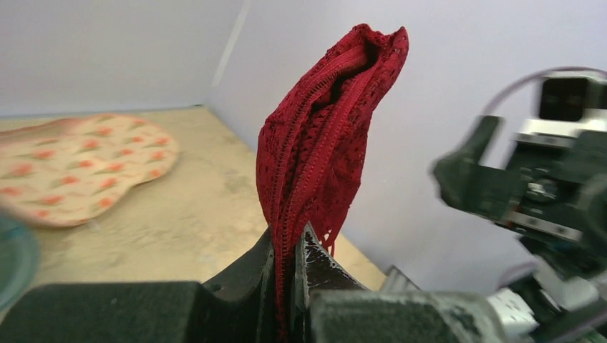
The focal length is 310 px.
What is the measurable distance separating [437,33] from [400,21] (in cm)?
8.3

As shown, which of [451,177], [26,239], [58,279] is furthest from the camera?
[58,279]

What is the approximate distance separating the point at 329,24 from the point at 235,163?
1.351 ft

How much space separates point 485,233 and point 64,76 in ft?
3.03

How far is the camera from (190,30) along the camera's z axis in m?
0.75

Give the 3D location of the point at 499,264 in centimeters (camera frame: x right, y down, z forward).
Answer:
(41.7, 19.7, 66.3)

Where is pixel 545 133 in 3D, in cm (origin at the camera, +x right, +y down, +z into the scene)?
(22.4, -3.9, 28.7)

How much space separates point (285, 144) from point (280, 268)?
43 mm

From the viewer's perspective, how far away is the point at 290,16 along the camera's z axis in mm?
771

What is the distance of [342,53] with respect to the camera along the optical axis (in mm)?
127

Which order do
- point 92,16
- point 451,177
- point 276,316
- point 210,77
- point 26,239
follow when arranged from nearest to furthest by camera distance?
point 276,316 → point 451,177 → point 26,239 → point 92,16 → point 210,77

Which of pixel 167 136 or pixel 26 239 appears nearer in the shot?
pixel 26 239

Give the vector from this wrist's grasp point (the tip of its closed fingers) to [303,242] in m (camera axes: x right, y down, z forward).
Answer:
(0.006, 0.000, -0.037)

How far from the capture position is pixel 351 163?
5.78 inches

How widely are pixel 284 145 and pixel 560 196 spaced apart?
0.27m

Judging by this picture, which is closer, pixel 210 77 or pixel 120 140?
pixel 120 140

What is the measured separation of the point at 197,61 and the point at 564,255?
2.817 feet

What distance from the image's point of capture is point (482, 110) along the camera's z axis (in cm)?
61.5

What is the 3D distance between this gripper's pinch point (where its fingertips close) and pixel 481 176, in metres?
0.23

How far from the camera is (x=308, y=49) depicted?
0.77 metres

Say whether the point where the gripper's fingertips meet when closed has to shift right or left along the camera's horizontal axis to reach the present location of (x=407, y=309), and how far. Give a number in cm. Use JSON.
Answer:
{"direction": "right", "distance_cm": 1.9}

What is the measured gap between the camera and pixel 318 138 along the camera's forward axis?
11.1cm

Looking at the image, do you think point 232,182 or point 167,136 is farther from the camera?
point 232,182

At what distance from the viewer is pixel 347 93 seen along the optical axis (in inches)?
4.49

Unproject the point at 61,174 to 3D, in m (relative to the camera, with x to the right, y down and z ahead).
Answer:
(-0.394, 0.000, 0.485)

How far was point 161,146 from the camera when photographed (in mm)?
638

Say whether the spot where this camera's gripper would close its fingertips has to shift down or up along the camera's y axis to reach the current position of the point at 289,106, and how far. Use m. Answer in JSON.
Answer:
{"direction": "up", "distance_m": 0.051}
